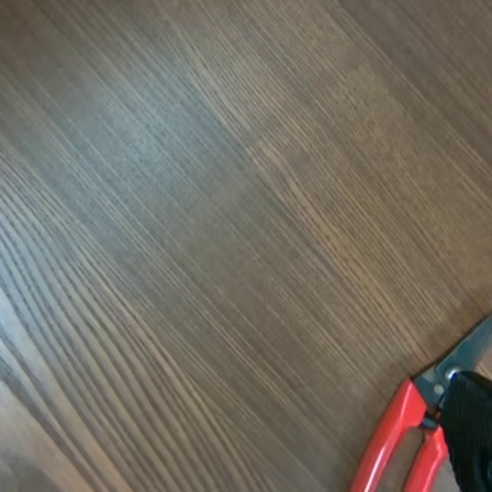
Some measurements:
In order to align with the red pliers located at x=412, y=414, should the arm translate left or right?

Right, judging by the image.

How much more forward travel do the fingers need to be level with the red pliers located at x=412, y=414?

5.9 in ahead.

